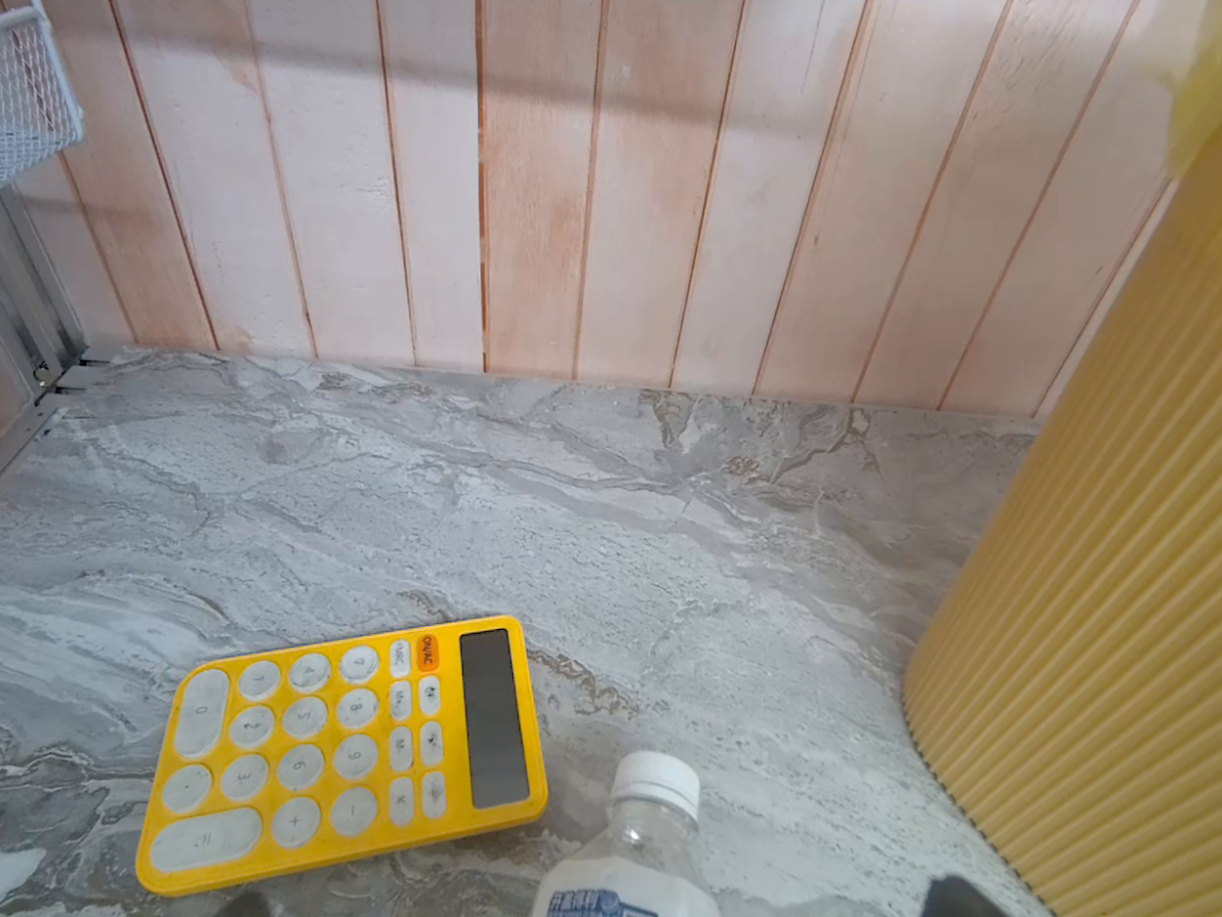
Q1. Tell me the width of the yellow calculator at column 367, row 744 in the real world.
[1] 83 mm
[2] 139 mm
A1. 1

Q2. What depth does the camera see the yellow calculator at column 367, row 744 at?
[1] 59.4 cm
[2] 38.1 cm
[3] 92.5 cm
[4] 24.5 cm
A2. 4

